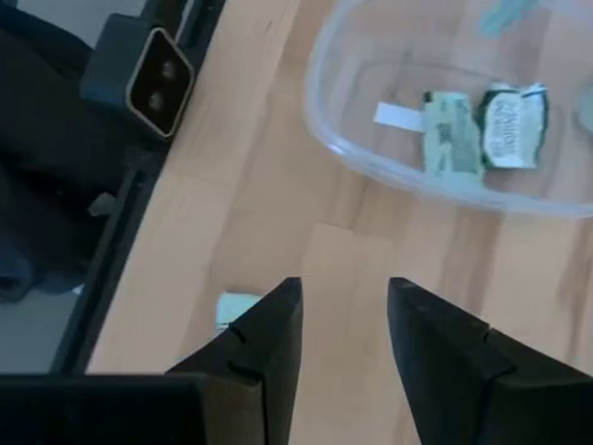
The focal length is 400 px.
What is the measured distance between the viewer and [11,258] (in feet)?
1.60

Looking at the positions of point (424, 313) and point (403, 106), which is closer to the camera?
point (424, 313)

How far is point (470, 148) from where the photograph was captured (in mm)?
195

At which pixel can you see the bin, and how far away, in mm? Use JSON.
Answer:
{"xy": [581, 167], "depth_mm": 200}

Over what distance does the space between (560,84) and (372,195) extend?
0.387 ft

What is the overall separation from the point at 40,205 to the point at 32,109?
0.392ft

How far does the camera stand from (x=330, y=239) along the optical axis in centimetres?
20.5

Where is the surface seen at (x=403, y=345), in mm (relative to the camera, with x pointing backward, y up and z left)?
(-91, -28, -25)

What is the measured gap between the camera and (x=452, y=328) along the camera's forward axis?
0.242 ft

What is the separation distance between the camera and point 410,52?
0.721ft

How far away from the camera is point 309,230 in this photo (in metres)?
0.21

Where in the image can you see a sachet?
(236, 307)

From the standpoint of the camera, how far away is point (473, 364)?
61mm

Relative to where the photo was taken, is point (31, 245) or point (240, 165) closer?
point (240, 165)

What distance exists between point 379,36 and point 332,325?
16.0 cm

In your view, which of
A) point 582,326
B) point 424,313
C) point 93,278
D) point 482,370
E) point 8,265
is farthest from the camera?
point 8,265

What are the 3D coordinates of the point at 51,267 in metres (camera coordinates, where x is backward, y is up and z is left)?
(-0.511, -0.057, 0.312)

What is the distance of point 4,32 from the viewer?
53.4 centimetres

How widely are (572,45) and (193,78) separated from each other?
0.21 m
